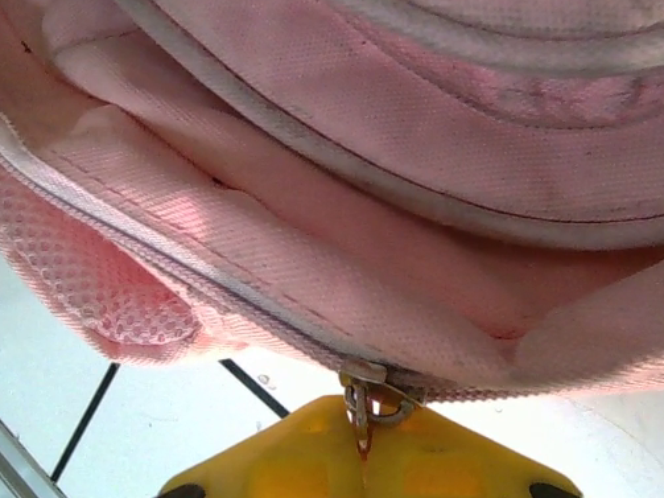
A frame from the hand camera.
How far off is the point at 201,108 from whoever took this picture? Answer in a sentence.
The distance between the lens and the point at 201,108 is 109 mm.

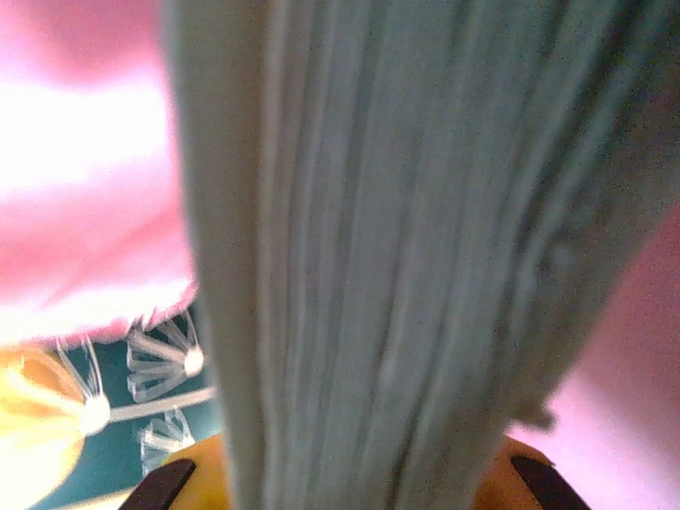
How far off is the point at 56,447 from whoever took this picture? Answer in a sentence.
The distance between the lens and the point at 56,447 is 602 mm.

